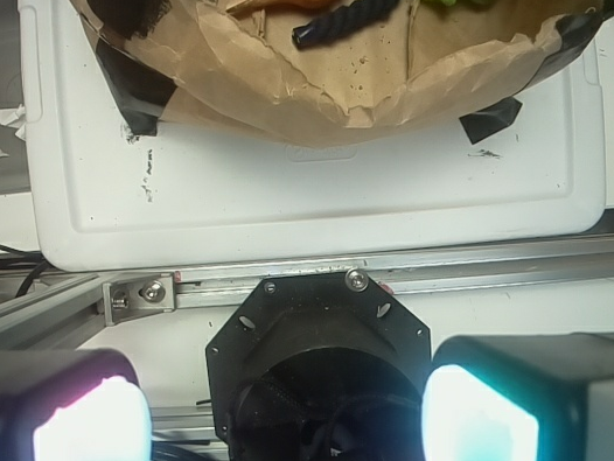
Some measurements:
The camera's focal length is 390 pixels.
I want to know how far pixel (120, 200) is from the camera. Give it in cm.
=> 24.6
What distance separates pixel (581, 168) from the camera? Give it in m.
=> 0.279
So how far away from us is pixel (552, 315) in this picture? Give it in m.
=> 0.274
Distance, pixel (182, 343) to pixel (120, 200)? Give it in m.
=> 0.104
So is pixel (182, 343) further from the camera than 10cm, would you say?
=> yes
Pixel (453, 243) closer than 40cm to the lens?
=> yes
